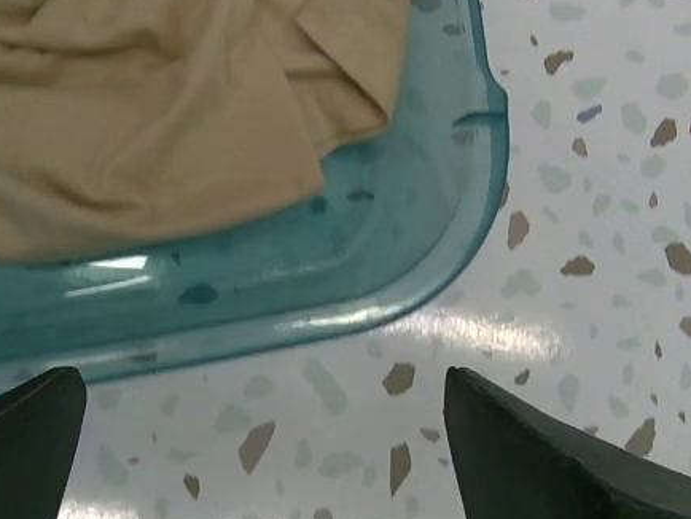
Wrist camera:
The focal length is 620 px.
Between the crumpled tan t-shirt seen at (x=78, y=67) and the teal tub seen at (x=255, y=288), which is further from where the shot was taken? teal tub
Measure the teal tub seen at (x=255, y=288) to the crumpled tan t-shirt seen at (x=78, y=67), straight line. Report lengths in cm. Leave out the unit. 12.9
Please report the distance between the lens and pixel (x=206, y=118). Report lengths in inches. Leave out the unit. 10.2
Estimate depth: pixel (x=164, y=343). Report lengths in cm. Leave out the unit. 29.0
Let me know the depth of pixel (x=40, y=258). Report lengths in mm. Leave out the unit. 253
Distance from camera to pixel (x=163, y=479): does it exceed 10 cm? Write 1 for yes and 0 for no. 1
